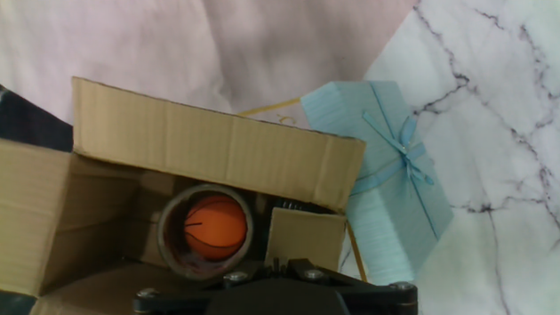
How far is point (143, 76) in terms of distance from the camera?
436 mm

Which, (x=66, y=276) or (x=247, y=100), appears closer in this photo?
(x=66, y=276)

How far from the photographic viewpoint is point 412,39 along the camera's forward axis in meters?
0.431

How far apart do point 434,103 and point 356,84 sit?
0.148 meters

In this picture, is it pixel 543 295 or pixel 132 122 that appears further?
pixel 543 295

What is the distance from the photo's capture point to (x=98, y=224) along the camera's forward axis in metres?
0.355

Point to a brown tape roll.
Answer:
(206, 230)

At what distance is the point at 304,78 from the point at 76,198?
9.79 inches

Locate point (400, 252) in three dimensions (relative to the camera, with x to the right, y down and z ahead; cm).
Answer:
(8.4, 6.6, 27.9)

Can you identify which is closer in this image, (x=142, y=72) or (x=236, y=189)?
(x=236, y=189)

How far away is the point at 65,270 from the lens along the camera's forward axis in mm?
315

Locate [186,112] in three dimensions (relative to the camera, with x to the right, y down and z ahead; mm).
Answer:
(-62, -30, 266)

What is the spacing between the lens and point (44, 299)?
284mm

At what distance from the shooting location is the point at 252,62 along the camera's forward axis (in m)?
0.434

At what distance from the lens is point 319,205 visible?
294mm

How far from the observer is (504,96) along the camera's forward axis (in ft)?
1.396

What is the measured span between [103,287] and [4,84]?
0.874ft

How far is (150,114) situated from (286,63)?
0.661 ft
